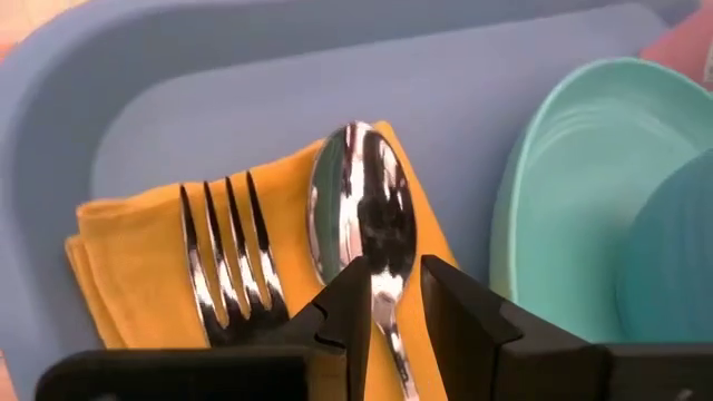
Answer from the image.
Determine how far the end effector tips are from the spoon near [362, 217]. 2.1 centimeters
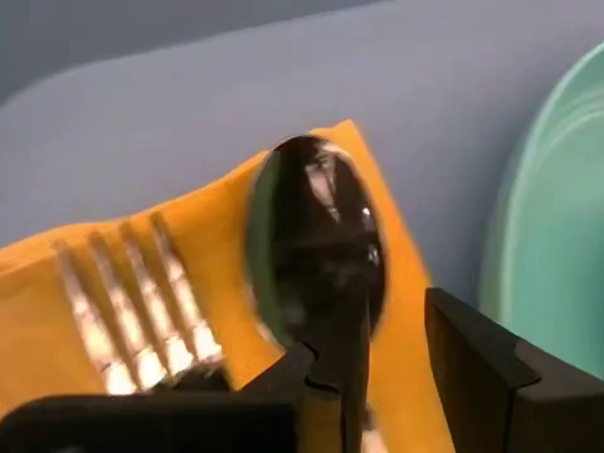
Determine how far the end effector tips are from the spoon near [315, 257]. 2.5 centimeters
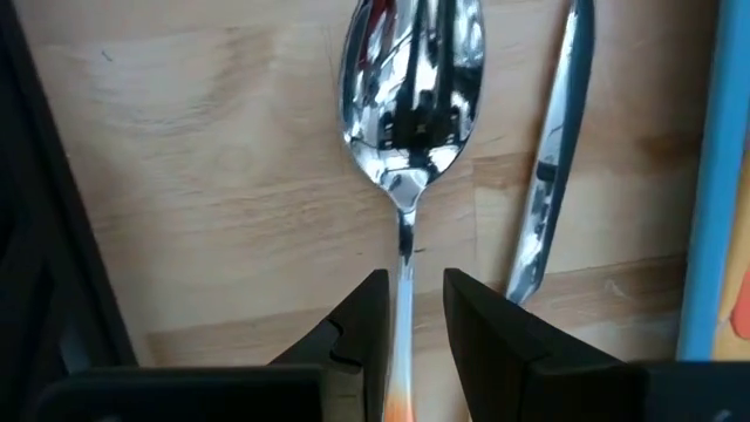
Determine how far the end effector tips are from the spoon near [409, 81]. 5.8 centimeters
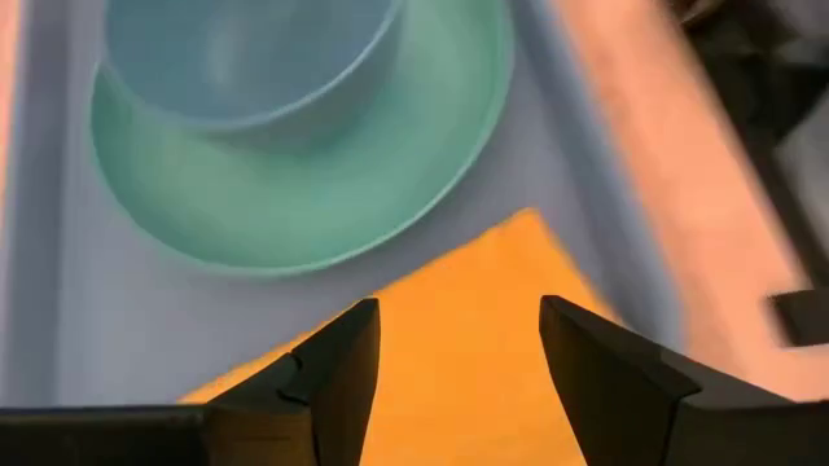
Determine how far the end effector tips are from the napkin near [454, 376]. 11.3 centimeters
